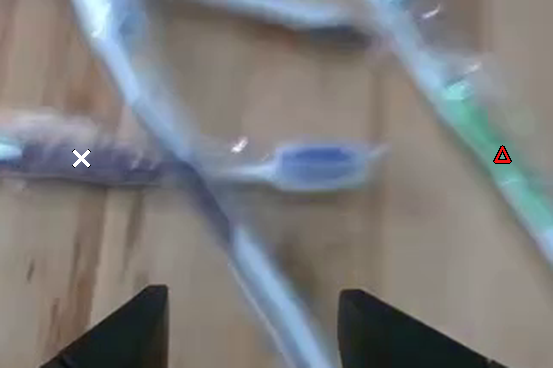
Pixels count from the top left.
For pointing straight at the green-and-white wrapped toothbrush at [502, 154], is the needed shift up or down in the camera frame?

Nudge it up.

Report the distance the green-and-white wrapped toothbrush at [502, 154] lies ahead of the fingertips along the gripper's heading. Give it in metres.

It's 0.106 metres.

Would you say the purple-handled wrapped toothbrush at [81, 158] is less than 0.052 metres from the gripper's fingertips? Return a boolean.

False

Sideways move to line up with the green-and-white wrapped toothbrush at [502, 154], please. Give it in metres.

Approximately 0.100 metres right.

